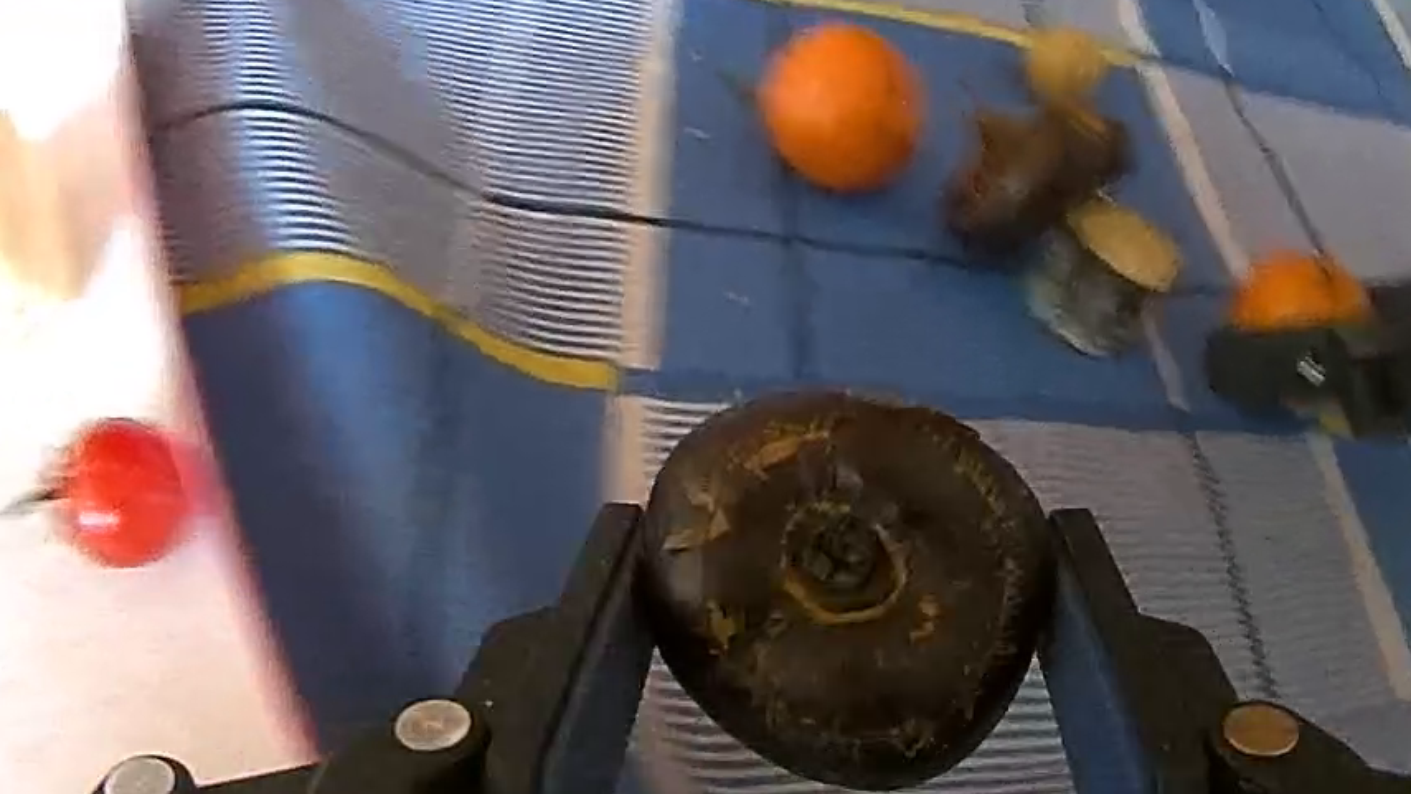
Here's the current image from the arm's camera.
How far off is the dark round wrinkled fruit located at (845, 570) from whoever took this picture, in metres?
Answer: I'd estimate 0.099m.
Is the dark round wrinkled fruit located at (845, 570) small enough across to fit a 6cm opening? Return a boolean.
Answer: true
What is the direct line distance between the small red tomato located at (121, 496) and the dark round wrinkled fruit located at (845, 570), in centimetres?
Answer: Estimated: 12.3cm.
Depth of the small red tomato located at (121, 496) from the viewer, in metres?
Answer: That's 0.132m.
